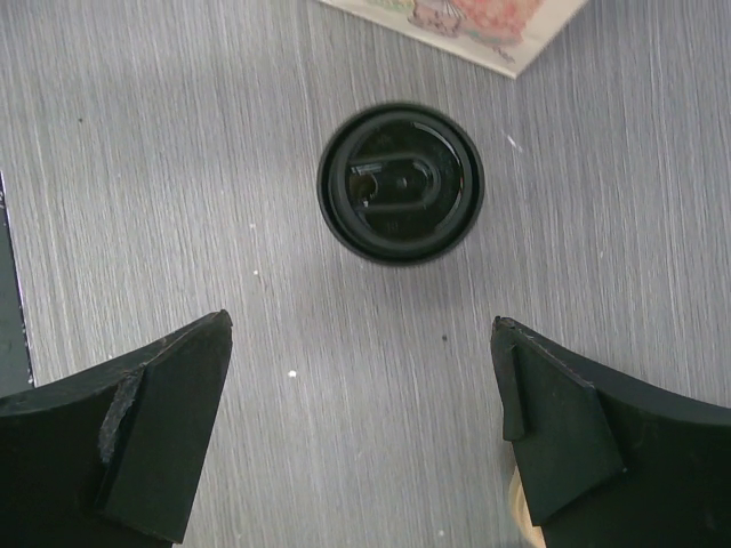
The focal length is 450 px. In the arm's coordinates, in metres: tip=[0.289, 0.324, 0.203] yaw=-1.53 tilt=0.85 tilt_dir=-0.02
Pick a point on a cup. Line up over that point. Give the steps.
Cup: pixel (400, 183)
Going straight down, the gripper lands at: (344, 291)
Gap right in the picture ≈ 0.025 m
Gap up in the picture ≈ 0.063 m
Picture right, in the arm's axes = (cos(yaw), sin(yaw)) = (cos(-1.53), sin(-1.53)) = (0.041, -0.999)
Picture up, in the arm's axes = (-sin(yaw), cos(yaw)) = (0.999, 0.041)
Move = gap right × picture right + gap up × picture up = 0.025 × (0.041, -0.999) + 0.063 × (0.999, 0.041) = (0.064, -0.022) m
New position = tip + move = (0.289, 0.324) + (0.064, -0.022) = (0.353, 0.302) m
Distance to move = √(0.064² + (-0.022)²) = 0.068 m
Lined up already (within 0.02 m)? 0.068 ≥ 0.02, so no
